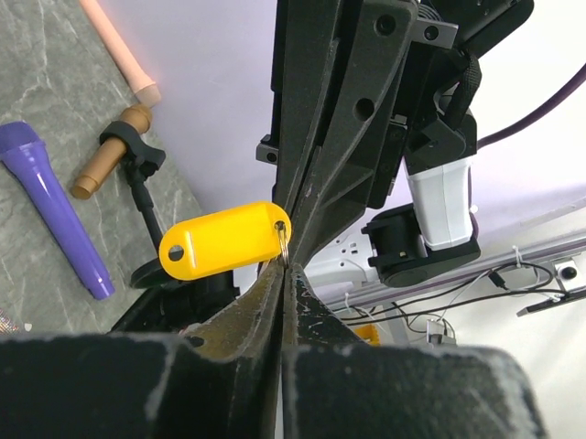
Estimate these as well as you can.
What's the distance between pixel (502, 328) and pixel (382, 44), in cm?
108.5 cm

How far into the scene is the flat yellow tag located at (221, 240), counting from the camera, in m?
0.143 m

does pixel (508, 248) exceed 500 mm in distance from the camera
Yes

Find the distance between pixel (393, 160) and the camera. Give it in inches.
7.8 in

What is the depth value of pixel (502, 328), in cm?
103.4 cm

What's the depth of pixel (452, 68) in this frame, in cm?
26.0 cm

